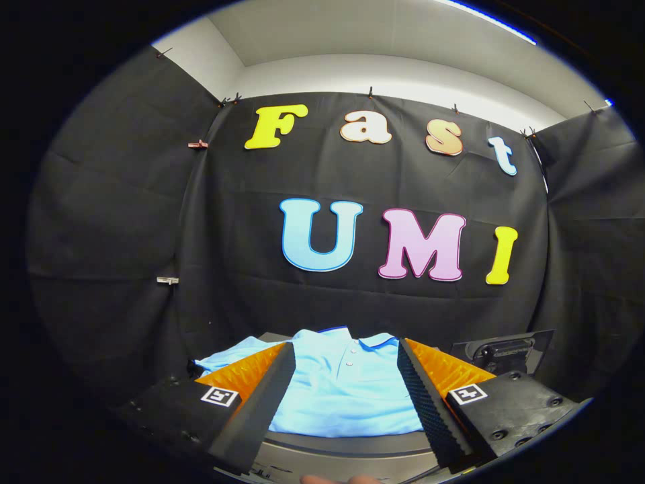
Q1. distance camera the light blue polo shirt at pixel x=342, y=392
A1. Around 19 centimeters

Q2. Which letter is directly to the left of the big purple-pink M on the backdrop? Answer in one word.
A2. U

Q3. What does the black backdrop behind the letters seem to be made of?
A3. It seems to be made of fabric, hung up like a curtain.

Q4. Are the camera and point x=489, y=146 more than 63 centimeters apart?
A4. Yep

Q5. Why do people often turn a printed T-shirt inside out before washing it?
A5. Turning it inside out helps protect the print from rubbing and fading in the wash.

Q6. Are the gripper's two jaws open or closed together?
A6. The gripper's jaws are open, with a wide gap between them.

